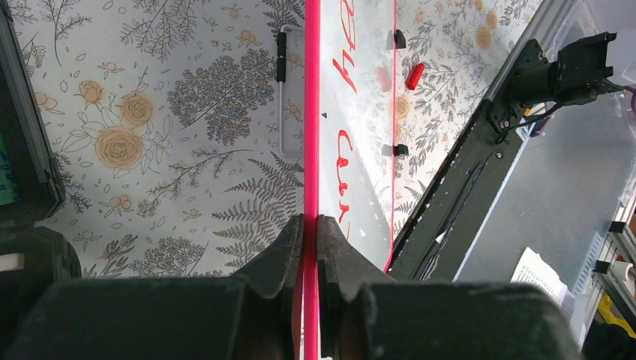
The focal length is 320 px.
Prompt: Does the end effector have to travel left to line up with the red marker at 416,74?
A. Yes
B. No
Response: B

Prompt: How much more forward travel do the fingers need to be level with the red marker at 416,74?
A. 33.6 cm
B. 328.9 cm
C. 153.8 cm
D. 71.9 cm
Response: A

